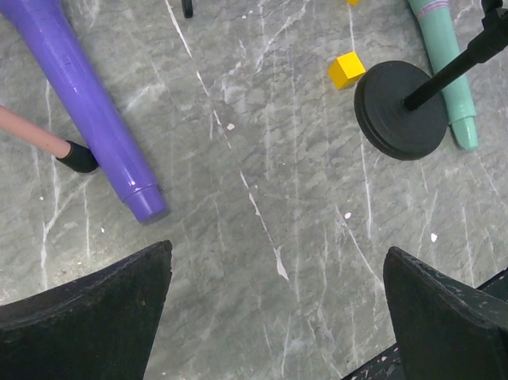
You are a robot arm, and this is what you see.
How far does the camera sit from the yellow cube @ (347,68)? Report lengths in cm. Estimated at 37.5 cm.
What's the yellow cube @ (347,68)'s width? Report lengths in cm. That'd be about 3.5 cm.
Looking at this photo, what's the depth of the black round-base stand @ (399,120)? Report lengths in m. The depth is 0.394 m.
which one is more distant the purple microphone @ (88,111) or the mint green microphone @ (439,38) I'd go with the mint green microphone.
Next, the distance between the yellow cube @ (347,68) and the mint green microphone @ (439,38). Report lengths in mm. That's roughly 136 mm.
